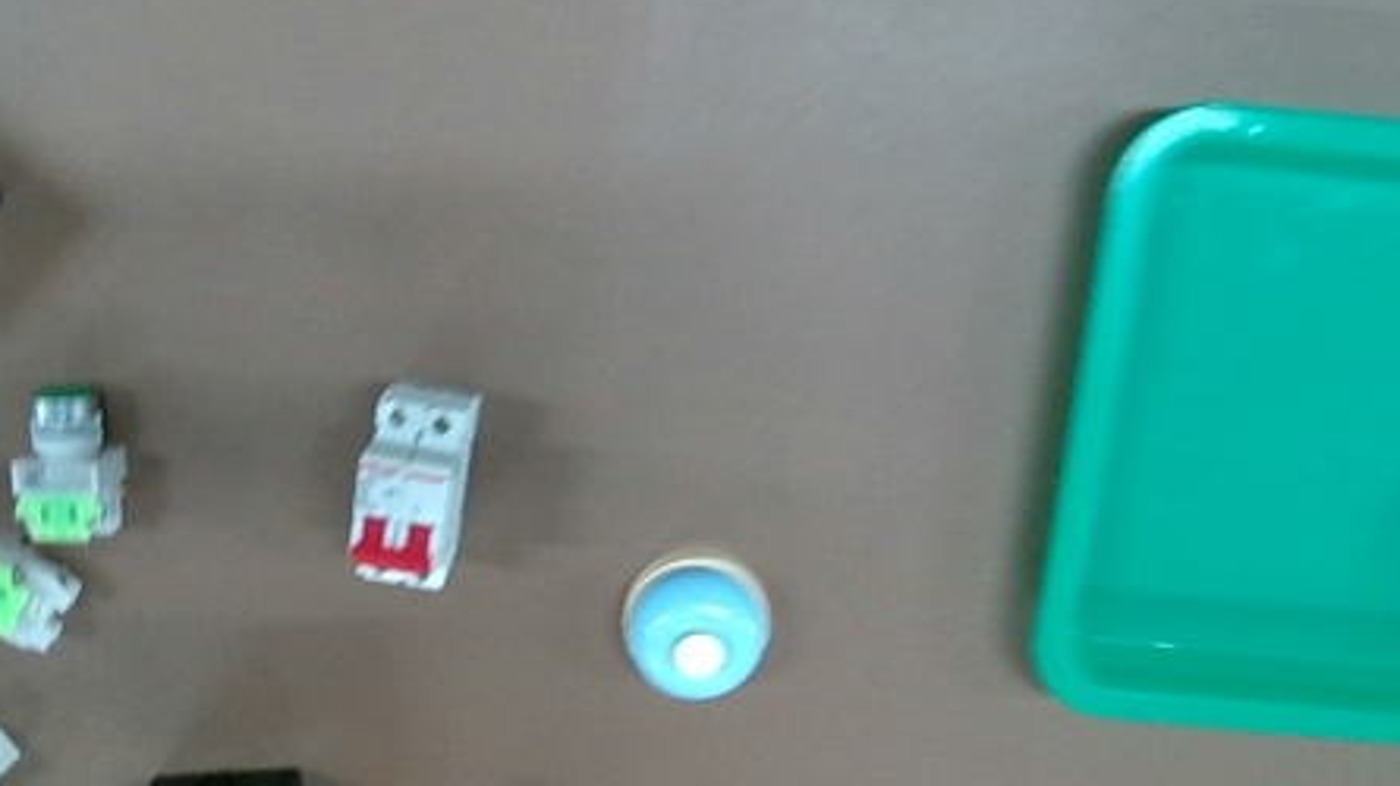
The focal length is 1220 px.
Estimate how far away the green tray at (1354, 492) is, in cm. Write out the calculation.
True size ≈ 26.6 cm
Edges: (1339, 737), (1395, 123)
Apparent size = √((1395 - 1339)² + (737 - 123)²) = 617 px
Depth = focal length × true size / apparent size = 1220 × 26.6 / 617 = 52.6 cm
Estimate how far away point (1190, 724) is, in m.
0.537
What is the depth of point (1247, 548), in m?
0.542
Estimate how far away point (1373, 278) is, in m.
0.513
